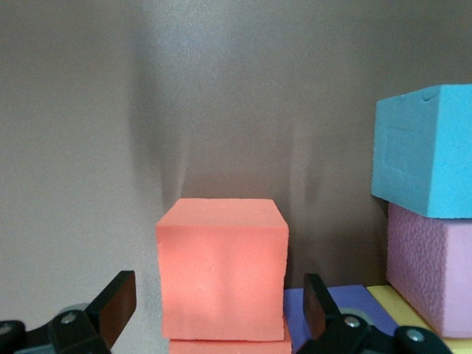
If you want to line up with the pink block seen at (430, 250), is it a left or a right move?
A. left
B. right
B

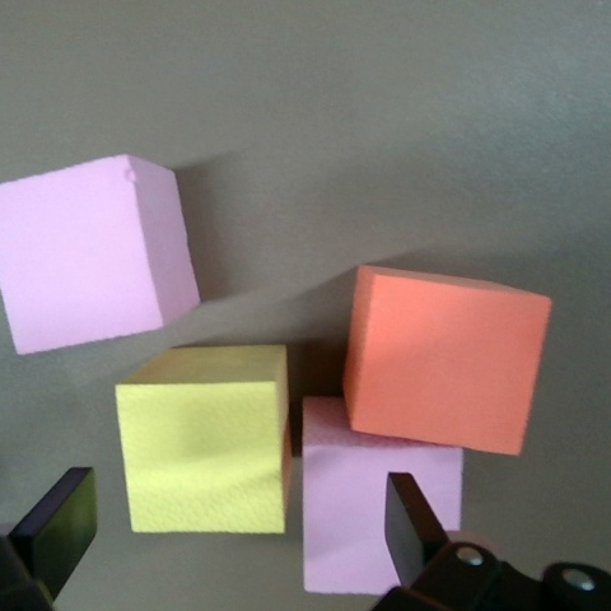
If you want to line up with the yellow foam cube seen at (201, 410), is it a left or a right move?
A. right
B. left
B

